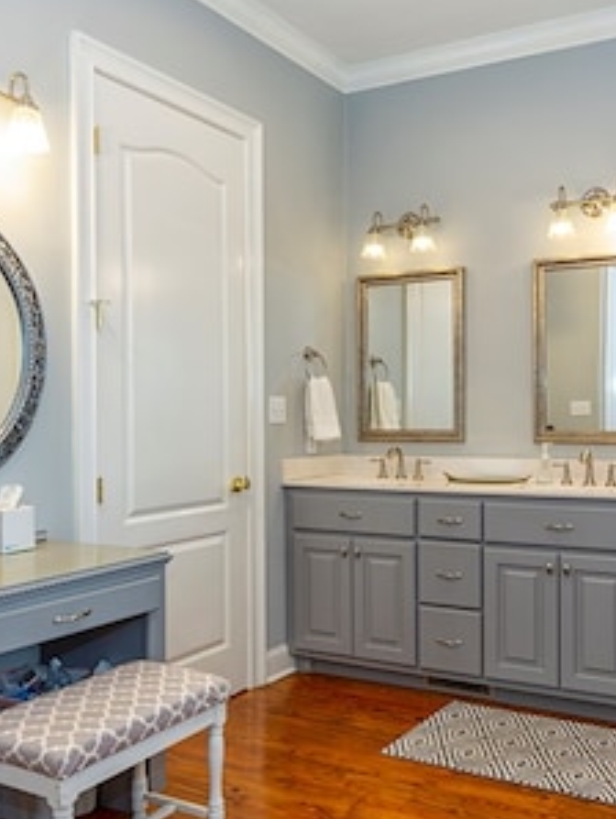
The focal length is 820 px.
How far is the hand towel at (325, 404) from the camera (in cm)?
365.6
